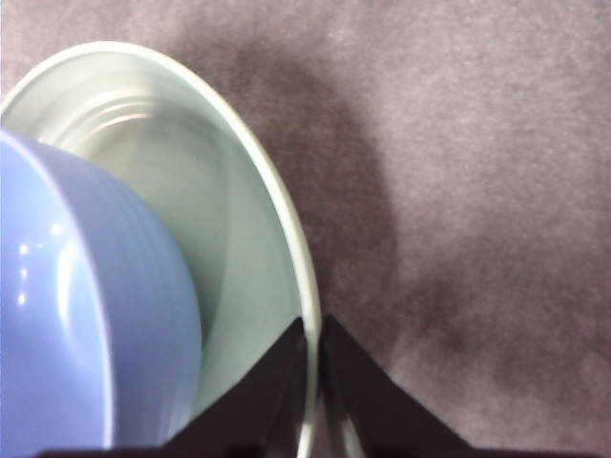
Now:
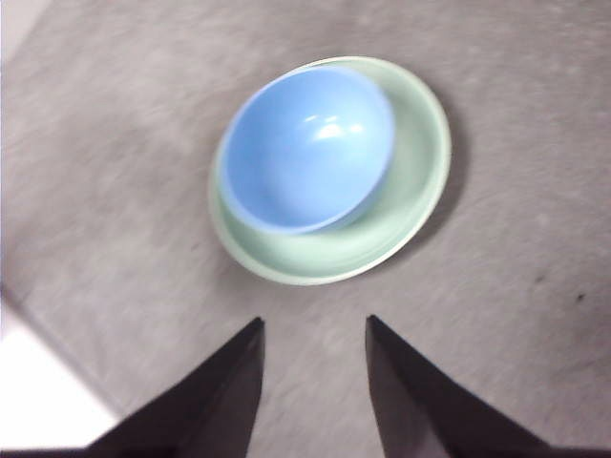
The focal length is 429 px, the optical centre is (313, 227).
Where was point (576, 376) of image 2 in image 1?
out of view
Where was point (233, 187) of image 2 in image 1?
out of view
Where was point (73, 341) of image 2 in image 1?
out of view
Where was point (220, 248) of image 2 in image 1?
out of view
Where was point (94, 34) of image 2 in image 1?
out of view
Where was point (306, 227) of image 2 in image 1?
out of view
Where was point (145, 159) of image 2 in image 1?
out of view
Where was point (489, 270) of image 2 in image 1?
out of view
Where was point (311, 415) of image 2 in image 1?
out of view
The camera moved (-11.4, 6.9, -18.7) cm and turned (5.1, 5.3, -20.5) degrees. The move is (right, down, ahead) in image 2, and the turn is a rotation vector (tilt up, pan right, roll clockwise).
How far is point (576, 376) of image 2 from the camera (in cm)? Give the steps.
Match in image 1: out of view, so can't triangulate
Depth ≈ 25.1 cm
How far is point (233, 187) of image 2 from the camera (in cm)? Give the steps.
Match in image 1: out of view, so can't triangulate
Depth ≈ 33.3 cm
